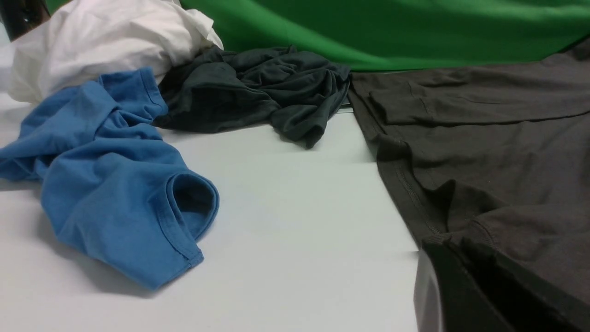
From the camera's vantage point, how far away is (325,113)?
482 millimetres

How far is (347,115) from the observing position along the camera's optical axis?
20.89 inches

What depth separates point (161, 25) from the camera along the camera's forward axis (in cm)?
46.7

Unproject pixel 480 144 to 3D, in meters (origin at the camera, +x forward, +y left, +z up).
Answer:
(0.454, -0.200, 0.029)

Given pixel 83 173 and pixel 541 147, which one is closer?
pixel 83 173

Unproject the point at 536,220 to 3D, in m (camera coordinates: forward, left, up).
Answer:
(0.350, -0.201, -0.041)

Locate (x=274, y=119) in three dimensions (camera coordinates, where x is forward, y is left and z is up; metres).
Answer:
(0.510, 0.028, 0.063)

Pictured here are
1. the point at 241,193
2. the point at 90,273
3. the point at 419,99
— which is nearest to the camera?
the point at 90,273

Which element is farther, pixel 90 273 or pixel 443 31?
pixel 443 31

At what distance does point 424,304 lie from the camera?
0.357 feet

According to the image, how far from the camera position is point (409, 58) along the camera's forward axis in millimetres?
648

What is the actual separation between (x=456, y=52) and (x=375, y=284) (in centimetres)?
47.2

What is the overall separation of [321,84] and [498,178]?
222 millimetres

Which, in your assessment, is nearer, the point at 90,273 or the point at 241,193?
the point at 90,273

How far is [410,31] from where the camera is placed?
62.2 centimetres

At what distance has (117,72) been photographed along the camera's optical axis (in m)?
0.450

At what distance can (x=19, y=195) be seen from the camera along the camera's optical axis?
1.298 feet

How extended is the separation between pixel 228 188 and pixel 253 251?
9.3 cm

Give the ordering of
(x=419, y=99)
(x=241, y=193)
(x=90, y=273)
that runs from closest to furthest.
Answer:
(x=90, y=273)
(x=241, y=193)
(x=419, y=99)

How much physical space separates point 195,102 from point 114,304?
24.4 centimetres

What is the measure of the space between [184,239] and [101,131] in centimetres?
14.7

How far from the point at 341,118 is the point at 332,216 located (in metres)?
0.194

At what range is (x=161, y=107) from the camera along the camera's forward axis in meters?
0.461
